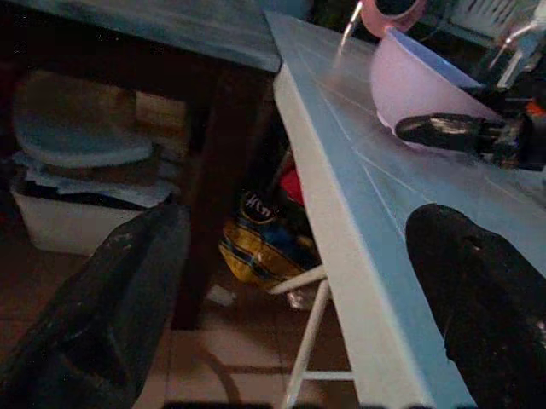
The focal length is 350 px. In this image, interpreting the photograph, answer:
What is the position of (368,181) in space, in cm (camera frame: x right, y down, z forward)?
(6.2, -1.5, 23.7)

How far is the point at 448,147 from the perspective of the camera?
244mm

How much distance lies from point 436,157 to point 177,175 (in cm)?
72.0

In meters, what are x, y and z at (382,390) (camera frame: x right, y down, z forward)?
(0.044, 0.077, 0.143)

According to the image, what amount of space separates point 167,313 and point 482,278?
69 mm

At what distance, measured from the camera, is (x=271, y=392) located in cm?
79.6

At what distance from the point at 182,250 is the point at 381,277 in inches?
4.27

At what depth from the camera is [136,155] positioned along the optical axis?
85.0 centimetres

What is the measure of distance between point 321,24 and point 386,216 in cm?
80.0

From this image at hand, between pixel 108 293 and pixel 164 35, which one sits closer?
pixel 108 293

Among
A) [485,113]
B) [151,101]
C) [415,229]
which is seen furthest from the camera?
[151,101]

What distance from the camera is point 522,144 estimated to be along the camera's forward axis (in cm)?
21.4

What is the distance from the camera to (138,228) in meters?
0.077

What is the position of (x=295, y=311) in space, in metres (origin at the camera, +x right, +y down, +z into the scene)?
(0.053, 0.299, 0.964)

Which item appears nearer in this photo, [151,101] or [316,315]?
[316,315]

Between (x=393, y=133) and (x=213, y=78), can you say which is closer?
(x=393, y=133)

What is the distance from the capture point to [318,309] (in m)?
0.655

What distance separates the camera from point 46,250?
0.845 meters

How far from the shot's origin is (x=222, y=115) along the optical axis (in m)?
0.465

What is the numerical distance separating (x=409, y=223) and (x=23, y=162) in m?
0.850

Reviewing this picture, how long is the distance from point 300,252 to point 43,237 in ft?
2.055

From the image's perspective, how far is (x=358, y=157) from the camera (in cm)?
26.1

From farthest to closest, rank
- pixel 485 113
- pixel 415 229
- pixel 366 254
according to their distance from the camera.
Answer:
pixel 485 113 → pixel 366 254 → pixel 415 229
